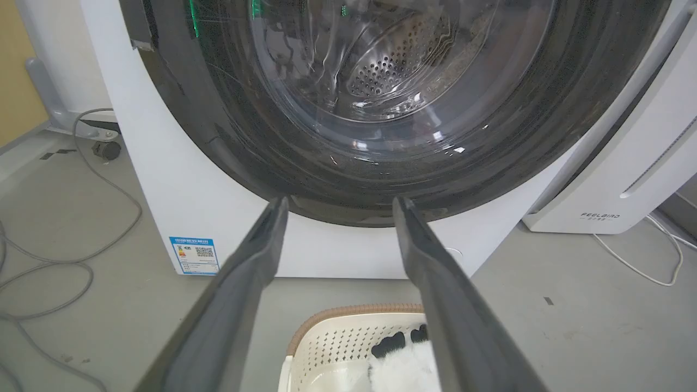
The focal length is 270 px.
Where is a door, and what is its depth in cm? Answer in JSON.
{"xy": [349, 185], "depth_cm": 34.4}
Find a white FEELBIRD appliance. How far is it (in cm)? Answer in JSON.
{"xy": [625, 180], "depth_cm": 64.2}
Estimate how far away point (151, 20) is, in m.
0.212
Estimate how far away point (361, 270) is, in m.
0.532
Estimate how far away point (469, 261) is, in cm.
54.0
